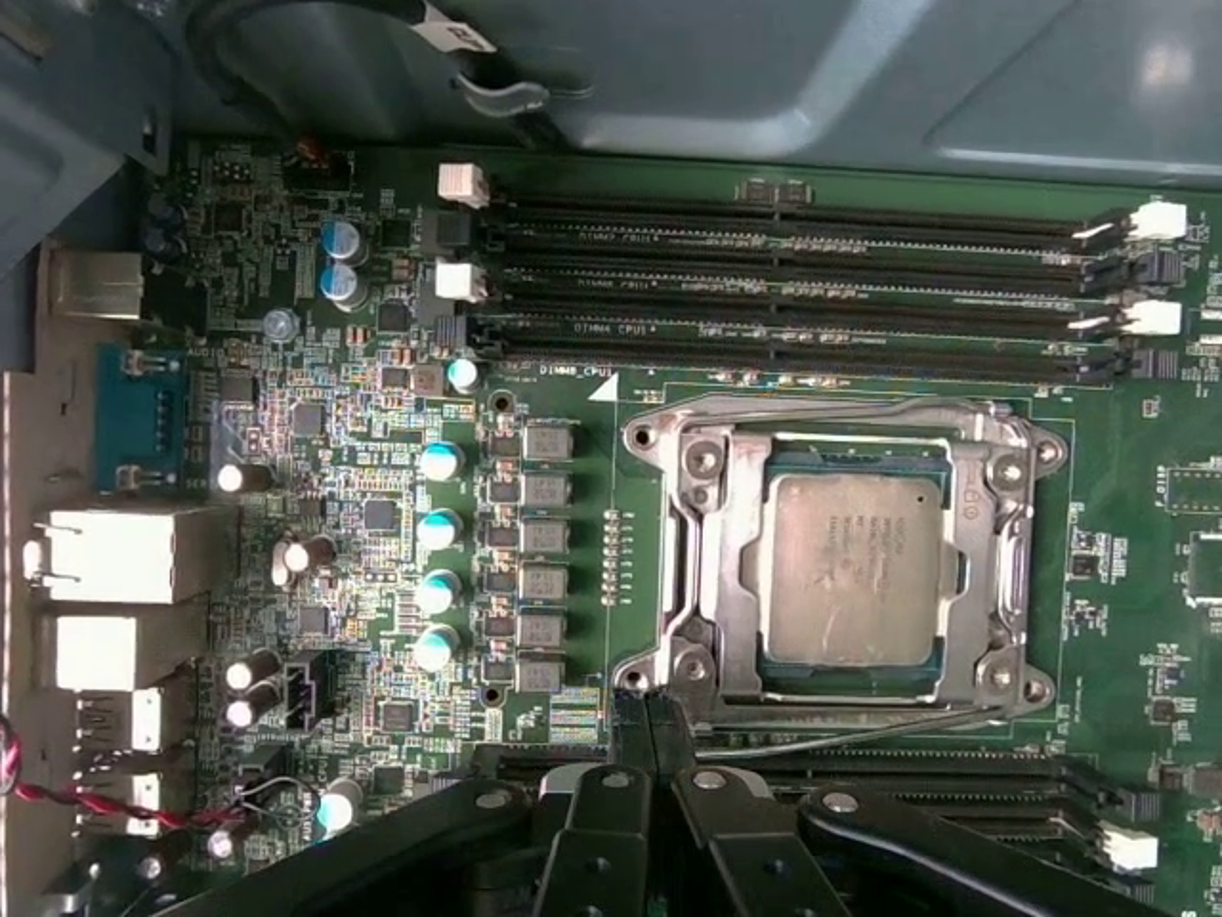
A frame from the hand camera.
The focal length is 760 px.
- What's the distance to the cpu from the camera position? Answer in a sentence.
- The cpu is at a depth of 0.169 m.
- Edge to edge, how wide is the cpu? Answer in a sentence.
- The physical width of the cpu comes out to 0.041 m.
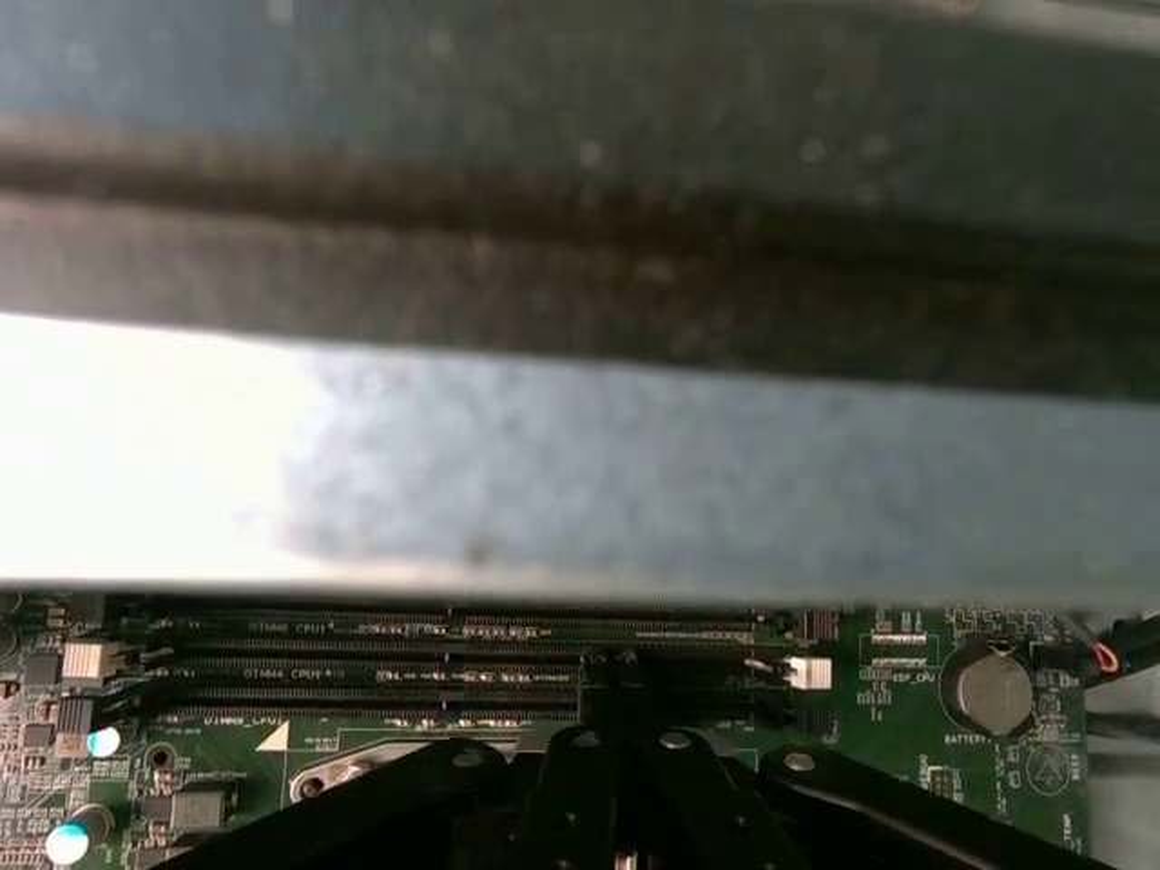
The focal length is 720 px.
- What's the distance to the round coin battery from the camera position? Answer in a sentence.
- The round coin battery is at a depth of 0.176 m.
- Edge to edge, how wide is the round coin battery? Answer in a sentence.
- The physical width of the round coin battery comes out to 0.021 m.
